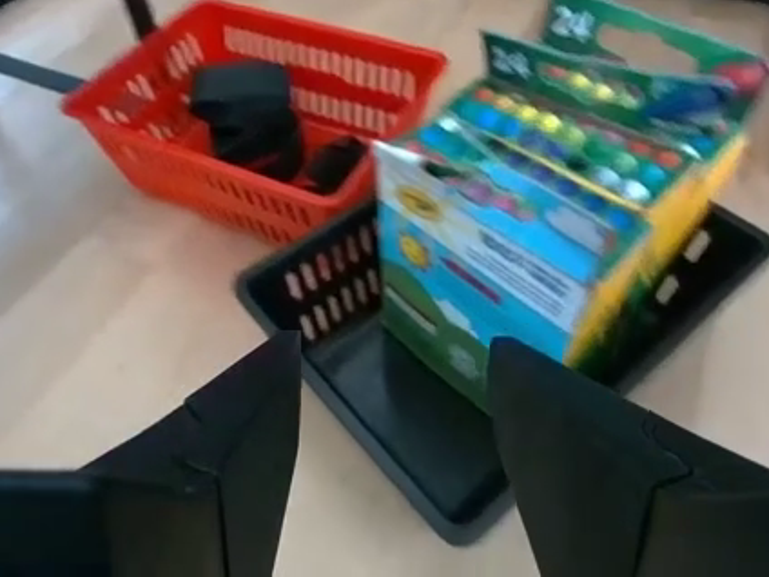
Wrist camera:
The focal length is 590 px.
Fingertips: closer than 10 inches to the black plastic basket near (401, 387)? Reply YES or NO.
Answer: YES
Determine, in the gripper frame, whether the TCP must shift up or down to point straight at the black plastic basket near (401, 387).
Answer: down
